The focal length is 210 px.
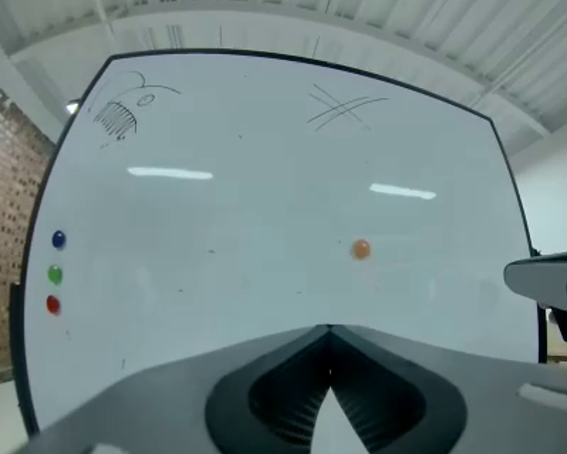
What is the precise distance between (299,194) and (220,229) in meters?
0.137

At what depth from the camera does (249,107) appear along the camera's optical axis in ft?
1.316

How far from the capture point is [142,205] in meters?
0.333

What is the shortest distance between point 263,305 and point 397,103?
0.548m

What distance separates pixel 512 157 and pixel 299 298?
3.742m

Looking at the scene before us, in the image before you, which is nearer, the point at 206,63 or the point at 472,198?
the point at 472,198

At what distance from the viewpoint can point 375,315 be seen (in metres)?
0.307

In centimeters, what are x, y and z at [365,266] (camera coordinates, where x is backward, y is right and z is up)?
(-32.8, 13.3, -6.6)

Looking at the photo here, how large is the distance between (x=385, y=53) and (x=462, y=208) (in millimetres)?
1738

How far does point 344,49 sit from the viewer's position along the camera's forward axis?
1.422 metres

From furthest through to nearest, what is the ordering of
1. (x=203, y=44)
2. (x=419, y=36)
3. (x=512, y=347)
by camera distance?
(x=203, y=44)
(x=419, y=36)
(x=512, y=347)

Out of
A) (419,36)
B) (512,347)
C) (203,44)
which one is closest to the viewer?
(512,347)

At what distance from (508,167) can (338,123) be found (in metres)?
0.589

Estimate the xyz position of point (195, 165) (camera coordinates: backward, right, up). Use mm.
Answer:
(-358, -152, 102)

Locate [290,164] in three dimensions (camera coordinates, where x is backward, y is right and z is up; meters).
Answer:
(-0.371, 0.011, 0.110)

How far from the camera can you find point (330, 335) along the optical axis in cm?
9.6

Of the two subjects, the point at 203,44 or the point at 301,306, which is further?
the point at 203,44

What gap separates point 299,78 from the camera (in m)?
0.436

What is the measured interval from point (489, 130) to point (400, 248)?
2.015 ft

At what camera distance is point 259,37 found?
58.83 inches

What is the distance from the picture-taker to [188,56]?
43.4 cm

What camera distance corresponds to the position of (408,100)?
1.492 feet

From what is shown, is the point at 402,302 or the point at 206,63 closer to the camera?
the point at 402,302
